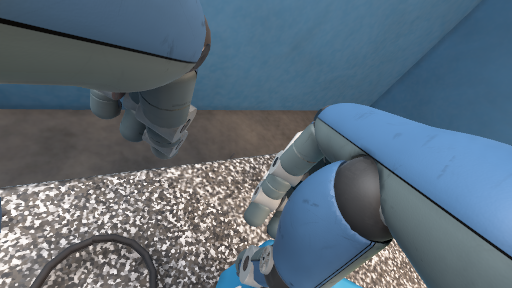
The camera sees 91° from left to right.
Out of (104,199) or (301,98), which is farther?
(301,98)

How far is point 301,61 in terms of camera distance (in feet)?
5.514

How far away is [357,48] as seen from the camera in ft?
5.926

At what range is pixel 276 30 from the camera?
4.543 ft

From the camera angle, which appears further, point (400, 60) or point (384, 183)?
point (400, 60)

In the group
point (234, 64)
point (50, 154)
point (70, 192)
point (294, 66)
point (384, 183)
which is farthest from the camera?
point (294, 66)

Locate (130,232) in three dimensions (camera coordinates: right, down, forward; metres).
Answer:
(-0.179, 0.126, 0.357)

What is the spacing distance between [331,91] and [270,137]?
2.481ft

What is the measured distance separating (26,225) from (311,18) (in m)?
1.490

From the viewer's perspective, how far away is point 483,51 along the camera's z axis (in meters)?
1.944

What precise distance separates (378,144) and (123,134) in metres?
0.194

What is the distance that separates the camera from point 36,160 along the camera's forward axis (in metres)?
1.072

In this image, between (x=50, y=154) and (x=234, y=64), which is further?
(x=234, y=64)

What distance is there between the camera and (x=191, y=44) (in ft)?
0.248

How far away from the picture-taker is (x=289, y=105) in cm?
207.4

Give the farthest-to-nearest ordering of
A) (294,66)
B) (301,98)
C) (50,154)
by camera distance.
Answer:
(301,98)
(294,66)
(50,154)

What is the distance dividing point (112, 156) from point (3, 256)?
3.373 feet

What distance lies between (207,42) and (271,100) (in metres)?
1.846

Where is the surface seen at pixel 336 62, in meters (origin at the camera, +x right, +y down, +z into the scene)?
(0.591, -0.599, 1.844)

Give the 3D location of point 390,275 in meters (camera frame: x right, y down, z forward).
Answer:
(0.276, 0.270, 0.516)

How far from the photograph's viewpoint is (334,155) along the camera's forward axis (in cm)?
14.9

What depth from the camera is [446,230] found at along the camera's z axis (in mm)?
71

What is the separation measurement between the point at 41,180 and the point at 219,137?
2.907 feet
